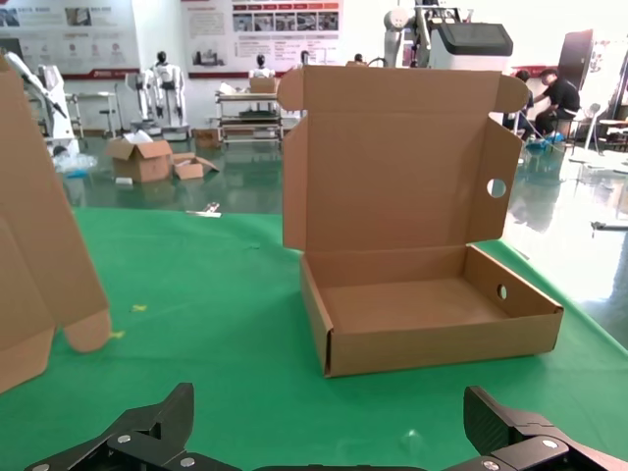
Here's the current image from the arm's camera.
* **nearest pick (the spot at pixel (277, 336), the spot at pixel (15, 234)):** the spot at pixel (15, 234)
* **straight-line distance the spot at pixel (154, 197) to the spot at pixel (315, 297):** 128.4 inches
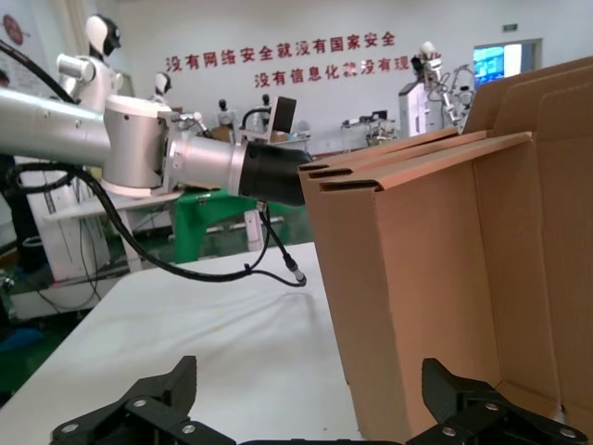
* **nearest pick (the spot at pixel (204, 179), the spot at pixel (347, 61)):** the spot at pixel (204, 179)
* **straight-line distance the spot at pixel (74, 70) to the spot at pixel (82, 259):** 39.4 inches
